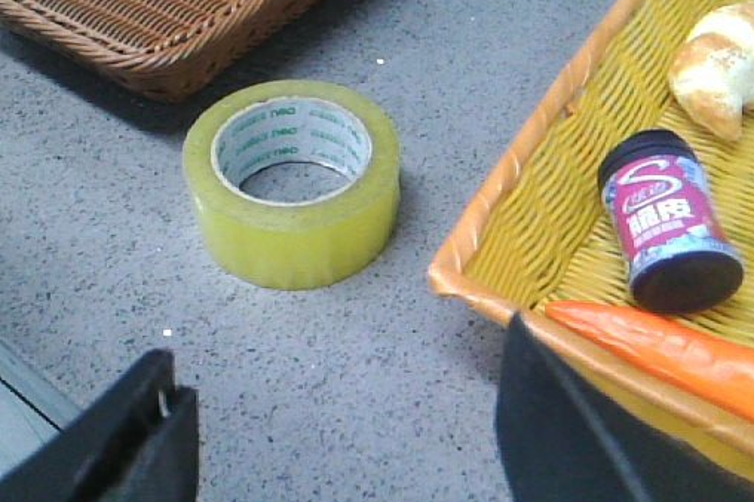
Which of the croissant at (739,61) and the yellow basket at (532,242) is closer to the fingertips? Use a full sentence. Between the croissant at (739,61) and the yellow basket at (532,242), the end-of-arm tool is nearest to the yellow basket.
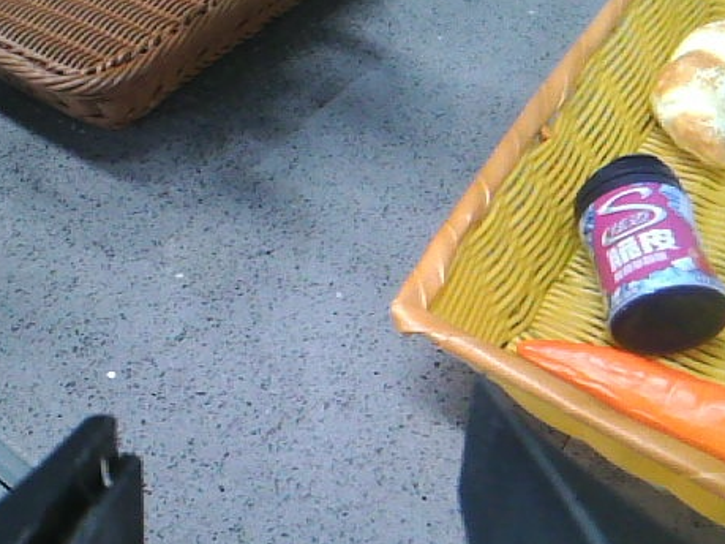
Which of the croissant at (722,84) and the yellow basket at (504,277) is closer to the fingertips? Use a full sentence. Between the croissant at (722,84) and the yellow basket at (504,277), the end-of-arm tool is nearest to the yellow basket.
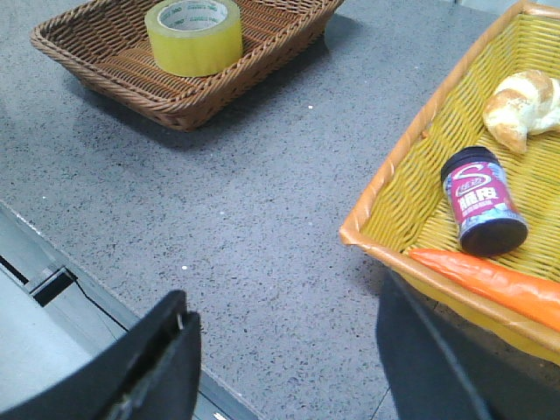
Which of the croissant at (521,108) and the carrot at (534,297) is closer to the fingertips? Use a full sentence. Between the croissant at (521,108) and the carrot at (534,297), the end-of-arm tool is nearest to the carrot.
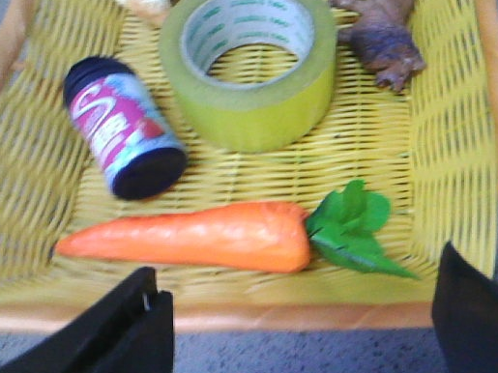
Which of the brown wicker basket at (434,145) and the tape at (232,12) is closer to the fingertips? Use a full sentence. Between the brown wicker basket at (434,145) and the tape at (232,12), the end-of-arm tool is nearest to the brown wicker basket.
